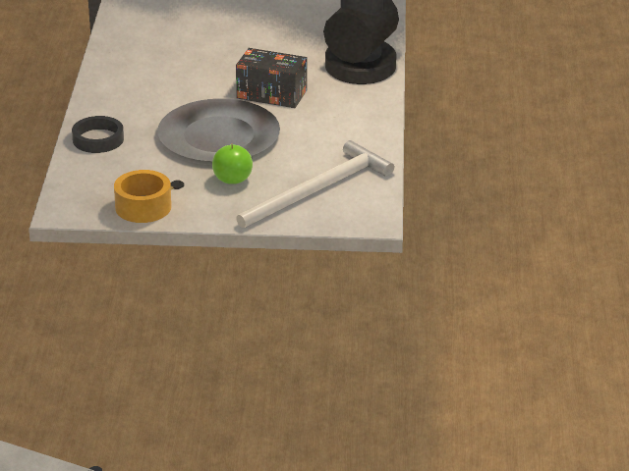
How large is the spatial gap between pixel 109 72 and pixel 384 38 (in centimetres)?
55.7

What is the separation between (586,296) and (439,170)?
0.673 m

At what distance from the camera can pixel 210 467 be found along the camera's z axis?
13.069 feet

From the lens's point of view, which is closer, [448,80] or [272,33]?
[272,33]

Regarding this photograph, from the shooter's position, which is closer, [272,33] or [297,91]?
[297,91]

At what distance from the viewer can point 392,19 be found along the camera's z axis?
3629 mm

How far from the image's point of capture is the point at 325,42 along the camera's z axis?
3.619 metres

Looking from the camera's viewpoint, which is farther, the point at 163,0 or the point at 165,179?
the point at 163,0

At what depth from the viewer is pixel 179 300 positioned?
4.493 m

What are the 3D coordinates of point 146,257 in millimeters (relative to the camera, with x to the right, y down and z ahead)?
(-427, 56, 4646)

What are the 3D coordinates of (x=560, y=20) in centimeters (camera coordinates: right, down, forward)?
(77.5, -67.9, 573.7)

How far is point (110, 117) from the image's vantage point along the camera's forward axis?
347.0cm

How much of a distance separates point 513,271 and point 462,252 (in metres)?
0.148

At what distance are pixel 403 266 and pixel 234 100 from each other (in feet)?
3.906

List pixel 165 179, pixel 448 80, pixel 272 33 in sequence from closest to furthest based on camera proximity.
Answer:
pixel 165 179 → pixel 272 33 → pixel 448 80

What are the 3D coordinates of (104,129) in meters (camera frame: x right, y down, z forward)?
(-0.401, -0.204, 3.478)

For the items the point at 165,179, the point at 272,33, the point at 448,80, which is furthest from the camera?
the point at 448,80

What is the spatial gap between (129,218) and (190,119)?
354mm

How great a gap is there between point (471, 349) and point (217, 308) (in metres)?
0.631

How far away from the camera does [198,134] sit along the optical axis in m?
3.456

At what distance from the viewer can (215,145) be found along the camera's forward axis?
342.4cm

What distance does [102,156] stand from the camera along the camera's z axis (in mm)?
3398

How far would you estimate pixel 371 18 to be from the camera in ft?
11.711
